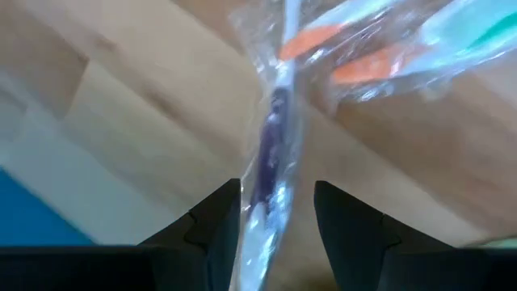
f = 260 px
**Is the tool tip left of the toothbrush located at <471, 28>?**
yep

